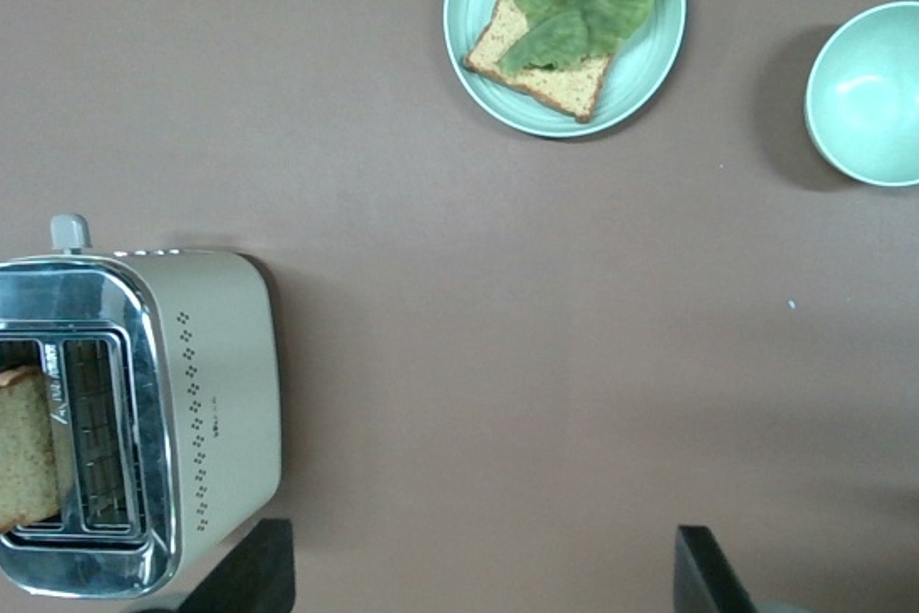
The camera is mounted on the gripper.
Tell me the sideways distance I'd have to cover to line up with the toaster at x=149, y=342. Left 25.1cm.
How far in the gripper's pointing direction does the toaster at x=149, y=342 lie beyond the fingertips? Around 28.5cm.
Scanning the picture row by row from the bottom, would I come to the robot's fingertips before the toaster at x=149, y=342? Yes.
